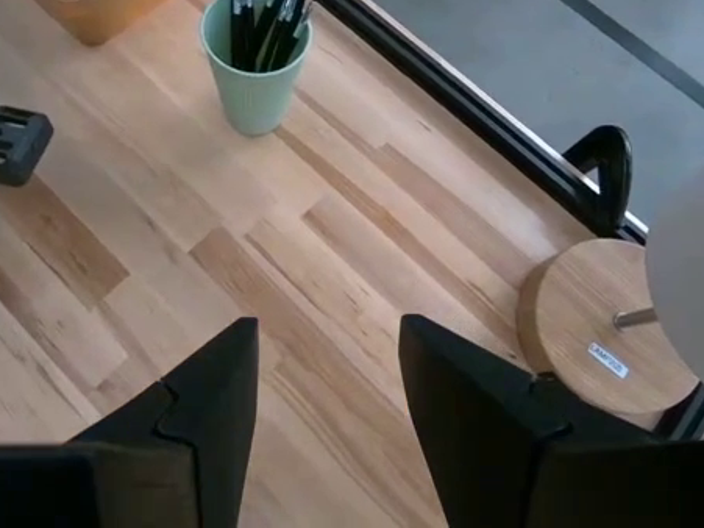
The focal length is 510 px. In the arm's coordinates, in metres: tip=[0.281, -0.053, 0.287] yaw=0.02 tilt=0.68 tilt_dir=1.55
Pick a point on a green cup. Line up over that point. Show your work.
Green cup: pixel (256, 92)
Spot straight below the gripper: (287, 393)
Gap right in the picture ~ -0.027 m
Gap up in the picture ~ 0.218 m
Picture right, in the arm's axes = (cos(yaw), sin(yaw)) = (cos(0.02), sin(0.02)) = (1.000, 0.020)
Picture up, in the arm's axes = (-sin(yaw), cos(yaw)) = (-0.020, 1.000)
Move = gap right * picture right + gap up * picture up = -0.027 * (1.000, 0.020) + 0.218 * (-0.020, 1.000) = (-0.031, 0.217) m
Goal = tip + move = (0.281, -0.053) + (-0.031, 0.217) = (0.250, 0.164) m
Length of the move = sqrt((-0.031)**2 + 0.217**2) = 0.219 m
Lined up already (within 0.02 m)? 0.219 >= 0.02, so no
